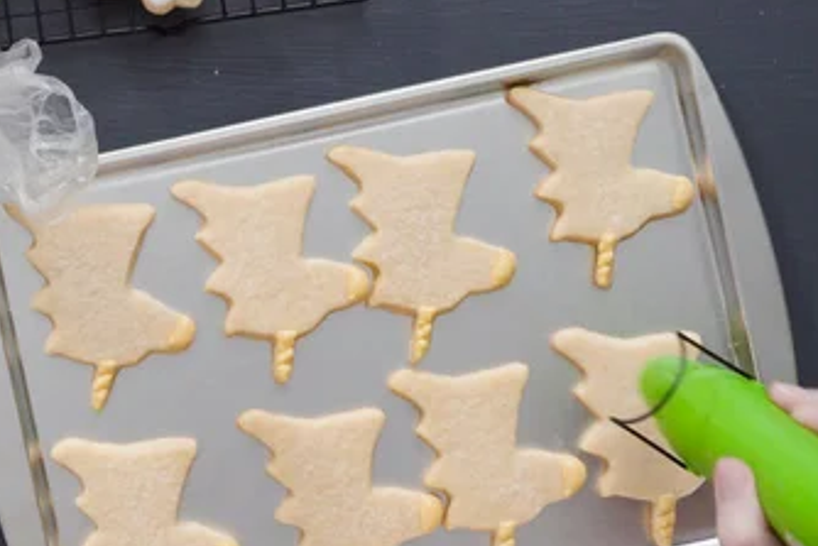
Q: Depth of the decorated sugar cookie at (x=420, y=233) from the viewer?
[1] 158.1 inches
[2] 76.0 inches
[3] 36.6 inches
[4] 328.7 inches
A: 3
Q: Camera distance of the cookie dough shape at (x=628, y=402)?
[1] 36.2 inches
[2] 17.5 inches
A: 1
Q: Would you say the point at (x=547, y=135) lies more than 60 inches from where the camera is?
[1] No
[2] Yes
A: 1
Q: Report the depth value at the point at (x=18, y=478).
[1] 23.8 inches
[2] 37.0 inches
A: 2
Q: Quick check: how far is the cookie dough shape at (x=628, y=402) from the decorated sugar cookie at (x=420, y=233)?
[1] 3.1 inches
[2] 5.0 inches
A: 2
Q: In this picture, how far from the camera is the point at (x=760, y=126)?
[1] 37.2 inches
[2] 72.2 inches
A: 1
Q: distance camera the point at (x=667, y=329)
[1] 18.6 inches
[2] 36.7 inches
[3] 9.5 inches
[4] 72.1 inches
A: 2
